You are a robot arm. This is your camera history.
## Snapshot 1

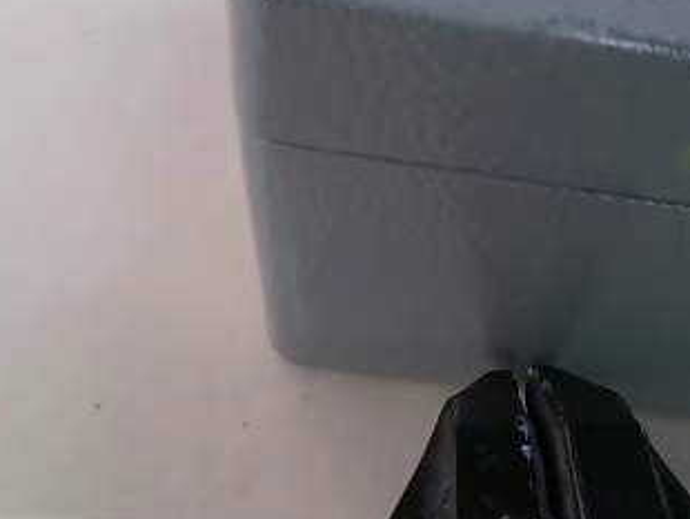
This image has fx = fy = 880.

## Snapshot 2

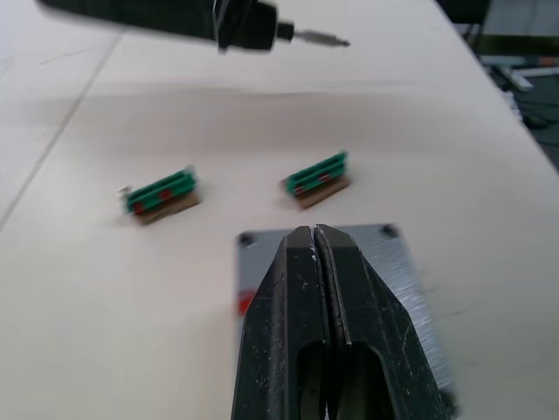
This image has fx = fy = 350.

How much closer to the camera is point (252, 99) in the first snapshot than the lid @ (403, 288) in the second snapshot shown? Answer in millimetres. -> 62 millimetres
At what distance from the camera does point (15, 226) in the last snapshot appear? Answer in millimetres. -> 212 millimetres
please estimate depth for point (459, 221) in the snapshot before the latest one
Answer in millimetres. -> 74 millimetres
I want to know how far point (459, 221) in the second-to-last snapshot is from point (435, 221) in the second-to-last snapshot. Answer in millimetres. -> 2 millimetres
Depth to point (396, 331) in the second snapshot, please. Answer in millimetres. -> 60 millimetres
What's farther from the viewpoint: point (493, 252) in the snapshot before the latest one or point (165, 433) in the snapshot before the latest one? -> Point (165, 433) in the snapshot before the latest one
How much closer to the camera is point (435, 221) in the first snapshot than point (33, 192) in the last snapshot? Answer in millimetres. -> 155 millimetres
